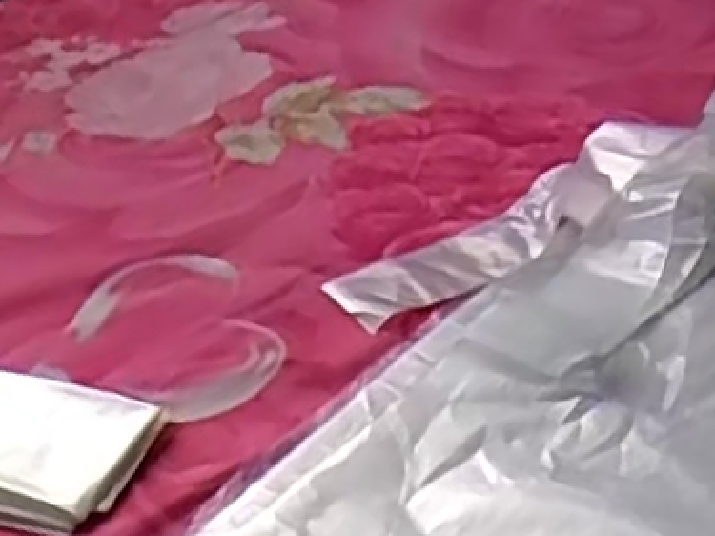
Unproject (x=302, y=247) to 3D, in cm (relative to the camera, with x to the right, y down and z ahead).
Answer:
(-2.7, -1.0, 60.8)

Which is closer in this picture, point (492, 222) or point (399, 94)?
point (492, 222)

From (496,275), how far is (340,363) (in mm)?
86

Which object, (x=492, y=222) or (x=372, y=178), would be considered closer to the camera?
(x=492, y=222)

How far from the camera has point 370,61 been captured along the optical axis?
0.776 meters

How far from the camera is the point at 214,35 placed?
2.746 ft

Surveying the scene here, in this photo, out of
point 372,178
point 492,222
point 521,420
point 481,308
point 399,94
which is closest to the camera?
point 521,420

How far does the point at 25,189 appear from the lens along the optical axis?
0.696m

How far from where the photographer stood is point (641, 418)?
1.553 feet

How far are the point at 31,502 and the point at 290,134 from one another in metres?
0.305

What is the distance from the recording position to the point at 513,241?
58.4 cm

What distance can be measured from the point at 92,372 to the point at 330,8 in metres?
0.392

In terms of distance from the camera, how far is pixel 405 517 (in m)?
0.450

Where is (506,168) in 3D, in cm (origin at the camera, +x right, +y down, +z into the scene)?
(7.8, -5.2, 65.1)

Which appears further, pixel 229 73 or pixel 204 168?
pixel 229 73

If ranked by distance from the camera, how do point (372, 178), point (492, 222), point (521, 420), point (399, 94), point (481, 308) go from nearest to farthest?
point (521, 420) < point (481, 308) < point (492, 222) < point (372, 178) < point (399, 94)

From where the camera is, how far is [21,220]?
2.199 ft

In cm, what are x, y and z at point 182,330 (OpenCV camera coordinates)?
(-8.0, 2.9, 57.0)

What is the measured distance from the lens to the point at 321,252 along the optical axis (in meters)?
0.603

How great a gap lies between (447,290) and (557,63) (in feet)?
0.808

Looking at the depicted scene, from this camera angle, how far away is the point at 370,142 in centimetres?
69.5

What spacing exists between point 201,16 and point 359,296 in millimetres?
365

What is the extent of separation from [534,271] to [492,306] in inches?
2.08
